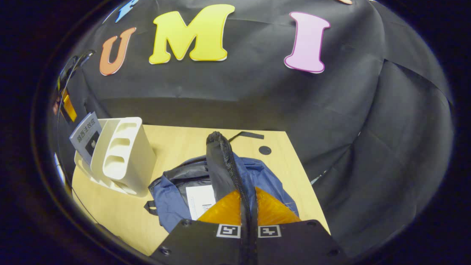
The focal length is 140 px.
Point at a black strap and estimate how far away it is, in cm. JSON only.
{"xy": [255, 136], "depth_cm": 66.7}
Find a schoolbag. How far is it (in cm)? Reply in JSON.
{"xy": [169, 195], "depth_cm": 31.4}
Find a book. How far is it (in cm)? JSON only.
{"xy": [201, 201], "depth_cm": 33.0}
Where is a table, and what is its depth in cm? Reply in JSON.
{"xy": [178, 143], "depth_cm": 56.6}
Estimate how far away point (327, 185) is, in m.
0.758
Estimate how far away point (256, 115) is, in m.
0.628
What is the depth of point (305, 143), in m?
0.698
